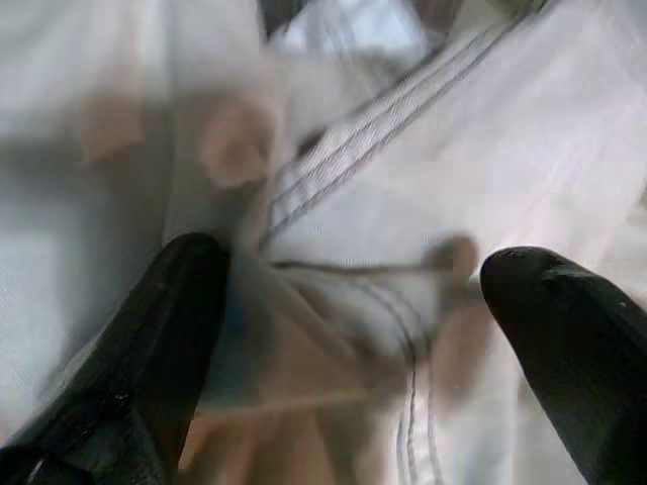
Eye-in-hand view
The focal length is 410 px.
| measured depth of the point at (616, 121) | 12.0 cm |
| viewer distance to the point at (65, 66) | 10.2 cm |
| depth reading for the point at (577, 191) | 11.9 cm |
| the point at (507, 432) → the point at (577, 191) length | 7.1 cm |
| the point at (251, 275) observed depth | 9.2 cm |
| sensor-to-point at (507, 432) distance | 10.1 cm |
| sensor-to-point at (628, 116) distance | 12.0 cm |
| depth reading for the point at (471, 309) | 10.3 cm |
